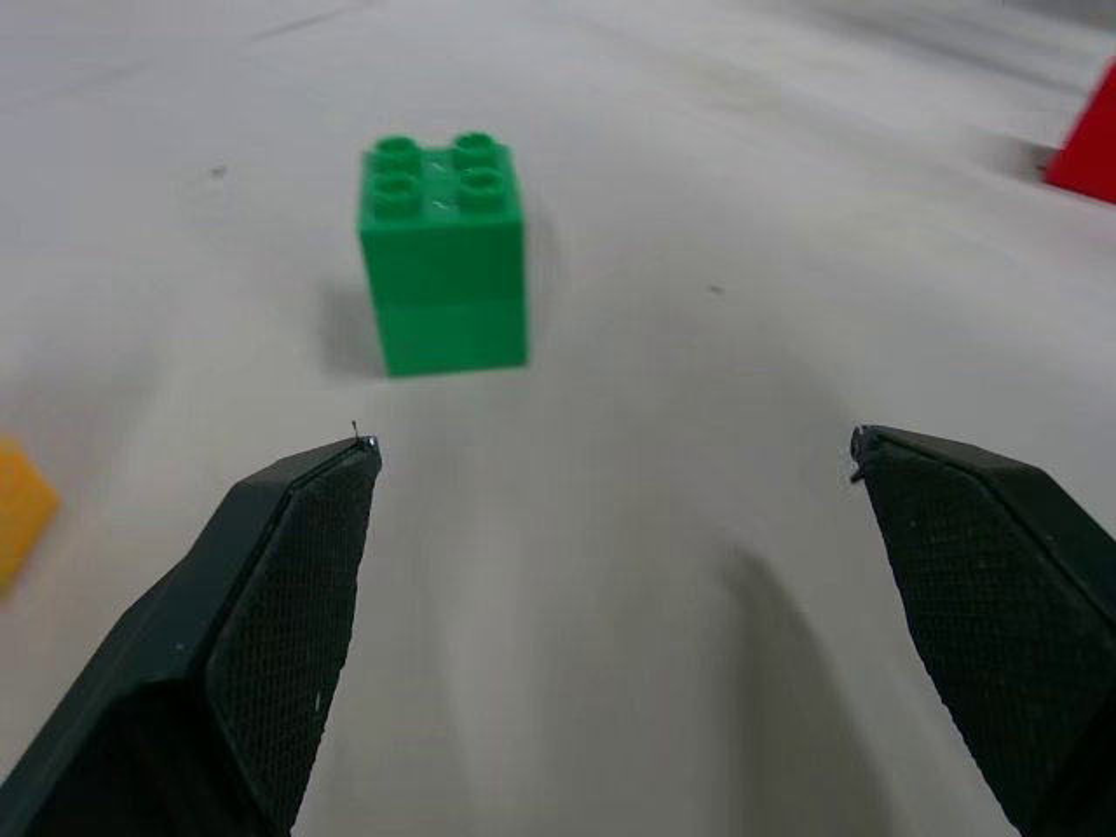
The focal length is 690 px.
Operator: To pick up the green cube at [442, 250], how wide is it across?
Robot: Around 30 mm
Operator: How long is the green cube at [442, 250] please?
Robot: Around 46 mm
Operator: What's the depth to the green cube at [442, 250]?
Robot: Around 127 mm
